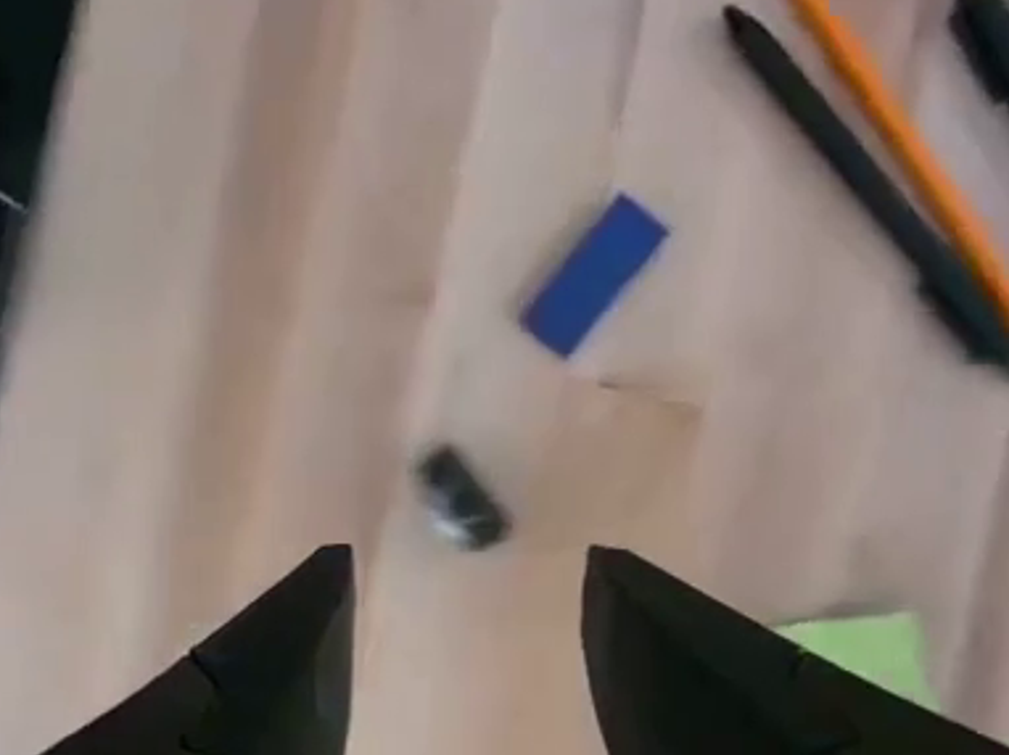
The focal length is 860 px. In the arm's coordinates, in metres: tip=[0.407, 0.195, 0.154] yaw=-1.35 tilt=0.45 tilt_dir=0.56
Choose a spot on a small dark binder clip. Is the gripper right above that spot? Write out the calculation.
Small dark binder clip: pixel (460, 497)
Going straight down, the gripper lands at: (519, 537)
Error right in the picture ≈ -0.018 m
Error up in the picture ≈ 0.012 m
Picture right, in the arm's axes = (cos(yaw), sin(yaw)) = (cos(-1.35), sin(-1.35)) = (0.219, -0.976)
Picture up, in the arm's axes = (-sin(yaw), cos(yaw)) = (0.976, 0.219)
Move = error right × picture right + error up × picture up = -0.018 × (0.219, -0.976) + 0.012 × (0.976, 0.219) = (0.008, 0.020) m
New position = tip + move = (0.407, 0.195) + (0.008, 0.020) = (0.415, 0.215) m
Length of the move = √(0.008² + 0.020²) = 0.022 m
Lined up (within 0.02 m)? 0.022 ≥ 0.02, so no
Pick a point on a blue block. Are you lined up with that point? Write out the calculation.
Blue block: pixel (590, 273)
Going straight down, the gripper lands at: (519, 537)
Error right in the picture ≈ 0.022 m
Error up in the picture ≈ 0.081 m
Picture right, in the arm's axes = (cos(yaw), sin(yaw)) = (cos(-1.35), sin(-1.35)) = (0.219, -0.976)
Picture up, in the arm's axes = (-sin(yaw), cos(yaw)) = (0.976, 0.219)
Move = error right × picture right + error up × picture up = 0.022 × (0.219, -0.976) + 0.081 × (0.976, 0.219) = (0.084, -0.004) m
New position = tip + move = (0.407, 0.195) + (0.084, -0.004) = (0.491, 0.191) m
Length of the move = √(0.084² + (-0.004)²) = 0.084 m
Lined up (within 0.02 m)? 0.084 ≥ 0.02, so no
